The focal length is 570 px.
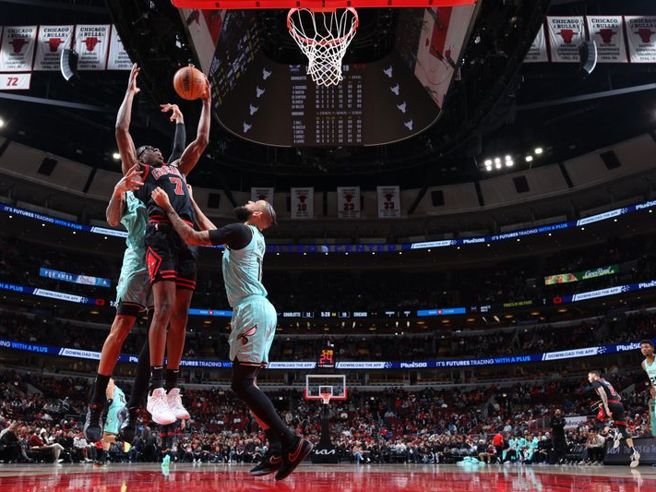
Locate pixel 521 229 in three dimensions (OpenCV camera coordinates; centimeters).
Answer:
(1052, -90, 3137)

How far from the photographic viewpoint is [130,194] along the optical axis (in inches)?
205

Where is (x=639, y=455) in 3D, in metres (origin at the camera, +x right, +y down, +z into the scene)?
(6.57, 4.42, 12.24)

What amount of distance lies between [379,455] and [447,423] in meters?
8.26

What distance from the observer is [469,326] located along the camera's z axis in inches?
1395

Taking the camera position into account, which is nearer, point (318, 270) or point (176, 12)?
point (176, 12)

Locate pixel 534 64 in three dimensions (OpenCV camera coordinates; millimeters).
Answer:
(7078, -6231, 19798)

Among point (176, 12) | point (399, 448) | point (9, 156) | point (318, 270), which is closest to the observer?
point (176, 12)

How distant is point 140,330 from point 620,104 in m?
28.1

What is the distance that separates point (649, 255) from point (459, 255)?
32.4ft

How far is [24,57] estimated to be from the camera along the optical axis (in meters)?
16.3

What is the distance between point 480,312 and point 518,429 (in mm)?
9043

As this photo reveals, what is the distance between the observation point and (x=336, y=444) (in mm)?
23405

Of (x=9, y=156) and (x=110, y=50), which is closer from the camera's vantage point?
(x=110, y=50)

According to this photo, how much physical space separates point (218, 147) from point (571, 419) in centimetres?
1915

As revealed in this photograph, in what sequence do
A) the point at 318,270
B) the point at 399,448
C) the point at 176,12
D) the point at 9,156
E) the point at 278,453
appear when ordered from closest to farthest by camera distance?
1. the point at 278,453
2. the point at 176,12
3. the point at 399,448
4. the point at 9,156
5. the point at 318,270

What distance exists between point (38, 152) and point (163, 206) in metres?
28.5

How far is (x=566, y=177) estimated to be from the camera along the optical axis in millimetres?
30856

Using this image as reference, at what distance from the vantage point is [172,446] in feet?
68.2

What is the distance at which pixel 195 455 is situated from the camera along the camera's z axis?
20.9 meters

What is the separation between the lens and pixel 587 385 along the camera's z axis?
94.4ft

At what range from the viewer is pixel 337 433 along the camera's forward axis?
1121 inches

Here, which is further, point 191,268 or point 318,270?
point 318,270
